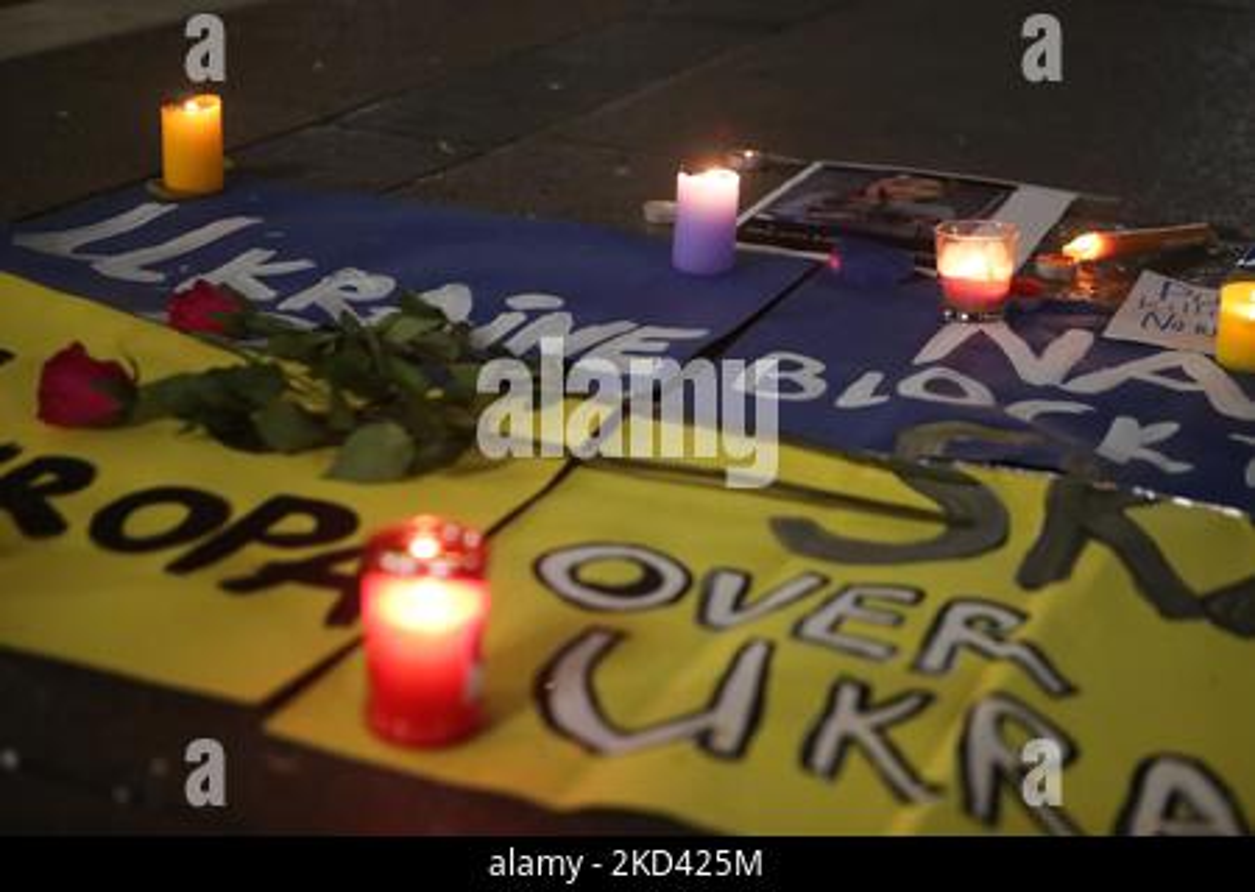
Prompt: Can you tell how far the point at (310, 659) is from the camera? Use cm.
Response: Approximately 161.3 cm.

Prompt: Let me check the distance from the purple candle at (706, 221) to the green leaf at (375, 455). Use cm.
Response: Just about 52.7 cm.

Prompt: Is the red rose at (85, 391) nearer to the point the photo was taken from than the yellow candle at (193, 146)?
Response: Yes

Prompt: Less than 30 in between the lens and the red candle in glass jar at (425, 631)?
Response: No

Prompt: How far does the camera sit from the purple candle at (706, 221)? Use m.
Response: Maybe 2.241 m.

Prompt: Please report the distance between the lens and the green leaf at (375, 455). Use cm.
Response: That's 181.1 cm.

